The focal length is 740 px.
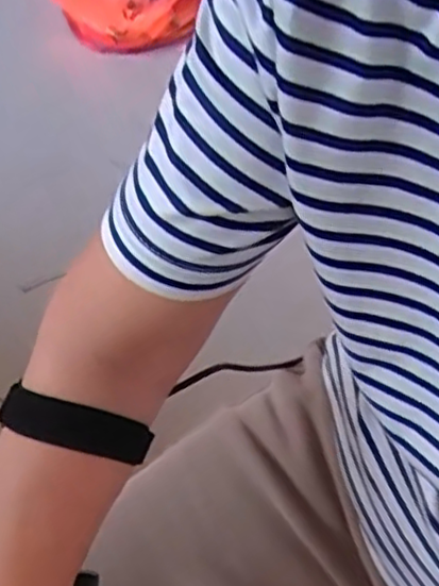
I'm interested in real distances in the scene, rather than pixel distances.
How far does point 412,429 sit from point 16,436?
0.598 feet

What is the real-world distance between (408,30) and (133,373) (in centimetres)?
17.7

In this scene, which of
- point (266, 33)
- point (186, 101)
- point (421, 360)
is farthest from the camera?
point (421, 360)

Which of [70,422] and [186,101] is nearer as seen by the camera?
[186,101]

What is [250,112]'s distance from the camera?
27.4 cm

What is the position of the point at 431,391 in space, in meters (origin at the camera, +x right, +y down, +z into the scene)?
(0.092, 0.043, 0.321)

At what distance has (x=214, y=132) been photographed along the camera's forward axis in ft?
0.92

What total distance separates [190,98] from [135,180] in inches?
1.69

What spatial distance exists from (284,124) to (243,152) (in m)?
0.02

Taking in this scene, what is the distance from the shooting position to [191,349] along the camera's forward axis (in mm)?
349

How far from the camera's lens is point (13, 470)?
327 millimetres

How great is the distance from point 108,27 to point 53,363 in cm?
137.4

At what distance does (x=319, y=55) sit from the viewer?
0.806 ft

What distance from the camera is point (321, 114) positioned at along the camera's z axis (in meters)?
0.26

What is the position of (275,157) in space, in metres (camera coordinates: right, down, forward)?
(0.020, -0.047, 0.272)

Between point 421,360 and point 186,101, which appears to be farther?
point 421,360

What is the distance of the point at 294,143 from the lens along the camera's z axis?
10.33 inches

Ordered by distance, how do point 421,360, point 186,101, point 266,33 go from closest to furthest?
1. point 266,33
2. point 186,101
3. point 421,360

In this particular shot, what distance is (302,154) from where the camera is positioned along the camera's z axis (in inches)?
10.43

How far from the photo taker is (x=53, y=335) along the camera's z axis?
1.088 feet

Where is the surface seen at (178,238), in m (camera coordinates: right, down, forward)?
(-0.016, -0.021, 0.293)

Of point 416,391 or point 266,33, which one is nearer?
point 266,33

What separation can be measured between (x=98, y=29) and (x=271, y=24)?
1438mm
